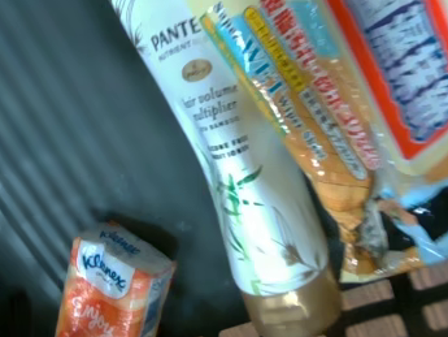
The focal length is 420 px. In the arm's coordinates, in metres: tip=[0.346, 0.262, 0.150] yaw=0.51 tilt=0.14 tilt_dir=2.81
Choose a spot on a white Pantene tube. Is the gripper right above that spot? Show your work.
White Pantene tube: at (272, 229)
Spot straight below the gripper: (261, 172)
Offset right in the picture ~ 0.005 m
Offset up in the picture ~ -0.024 m
Picture right, in the arm's axes = (cos(yaw), sin(yaw)) = (cos(0.51), sin(0.51)) = (0.873, 0.488)
Picture up, in the arm's axes = (-sin(yaw), cos(yaw)) = (-0.488, 0.873)
Move = offset right * picture right + offset up * picture up = 0.005 * (0.873, 0.488) + (-0.024) * (-0.488, 0.873) = (0.016, -0.019) m
Target = tip + move = (0.346, 0.262) + (0.016, -0.019) = (0.362, 0.243) m
Distance to move = sqrt(0.016**2 + (-0.019)**2) = 0.025 m
Lined up (within 0.02 m)? 0.025 >= 0.02, so no
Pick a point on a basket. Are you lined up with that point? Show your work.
Basket: at (8, 141)
Spot straight below the gripper: (261, 172)
Offset right in the picture ~ -0.140 m
Offset up in the picture ~ -0.006 m (as if seen from straight overhead; perspective puts the point's pixel above the landing spot)
Picture right, in the arm's axes = (cos(yaw), sin(yaw)) = (cos(0.51), sin(0.51)) = (0.873, 0.488)
Picture up, in the arm's axes = (-sin(yaw), cos(yaw)) = (-0.488, 0.873)
Move = offset right * picture right + offset up * picture up = -0.140 * (0.873, 0.488) + (-0.006) * (-0.488, 0.873) = (-0.119, -0.074) m
Target = tip + move = (0.346, 0.262) + (-0.119, -0.074) = (0.227, 0.188) m
Distance to move = sqrt((-0.119)**2 + (-0.074)**2) = 0.140 m
Lined up (within 0.02 m)? 0.140 >= 0.02, so no
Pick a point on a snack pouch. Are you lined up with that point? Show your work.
Snack pouch: at (118, 277)
Spot straight below the gripper: (261, 172)
Offset right in the picture ~ -0.072 m
Offset up in the picture ~ -0.067 m
Picture right, in the arm's axes = (cos(yaw), sin(yaw)) = (cos(0.51), sin(0.51)) = (0.873, 0.488)
Picture up, in the arm's axes = (-sin(yaw), cos(yaw)) = (-0.488, 0.873)
Move = offset right * picture right + offset up * picture up = -0.072 * (0.873, 0.488) + (-0.067) * (-0.488, 0.873) = (-0.030, -0.094) m
Target = tip + move = (0.346, 0.262) + (-0.030, -0.094) = (0.316, 0.168) m
Distance to move = sqrt((-0.030)**2 + (-0.094)**2) = 0.099 m
Lined up (within 0.02 m)? 0.099 >= 0.02, so no
